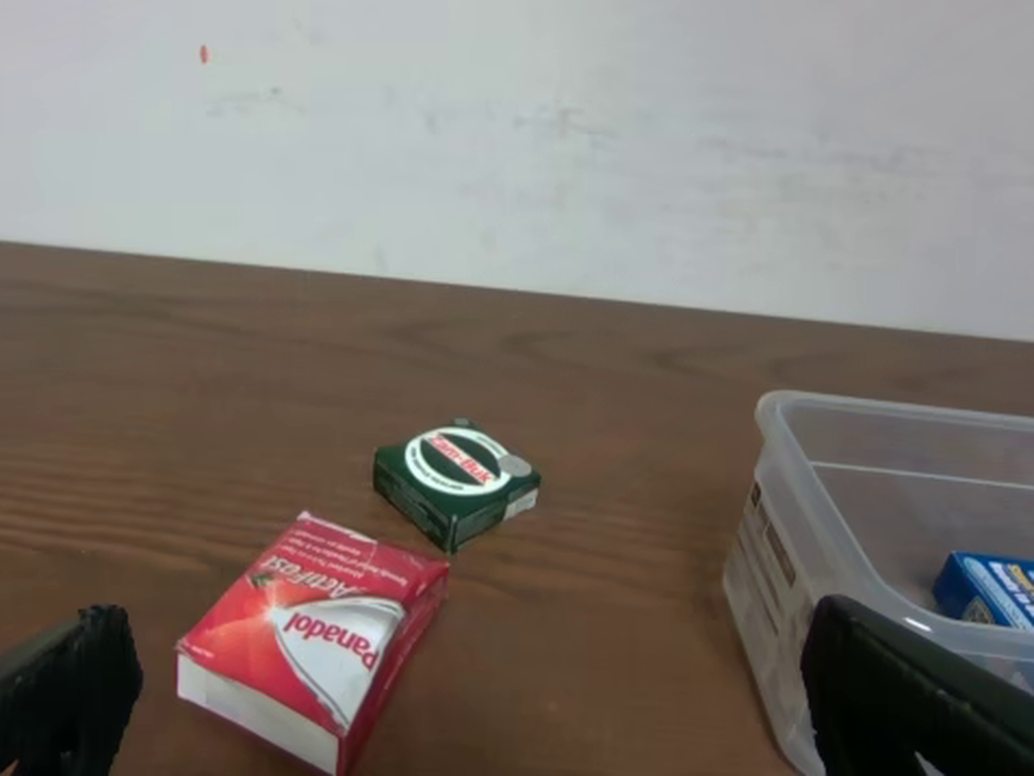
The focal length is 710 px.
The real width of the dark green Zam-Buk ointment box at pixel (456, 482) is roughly 6 cm.
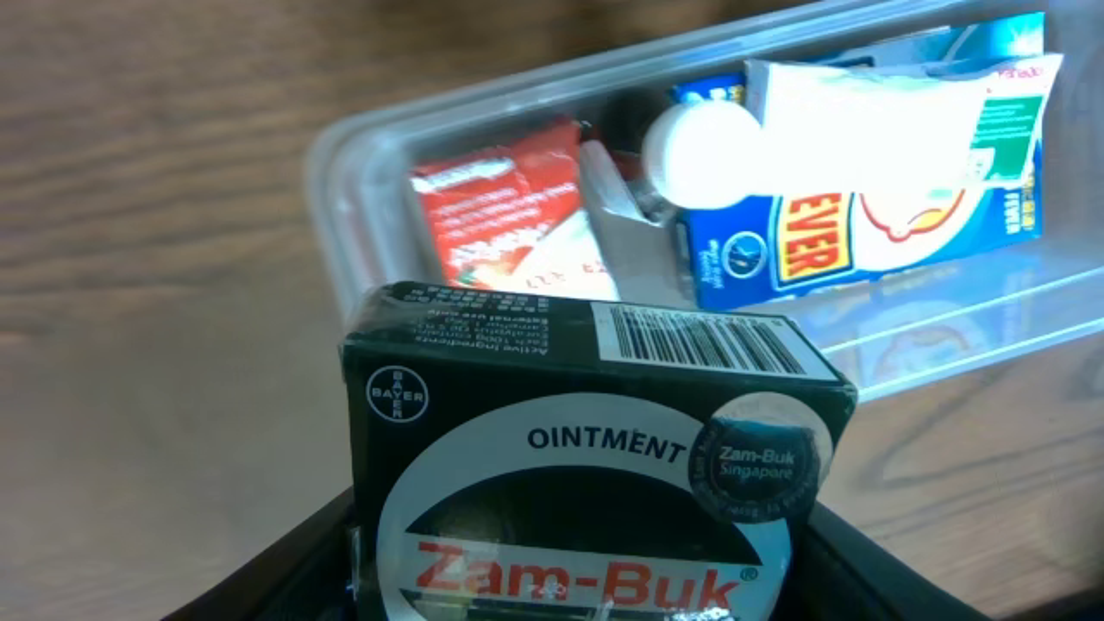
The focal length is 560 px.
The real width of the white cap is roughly 3 cm.
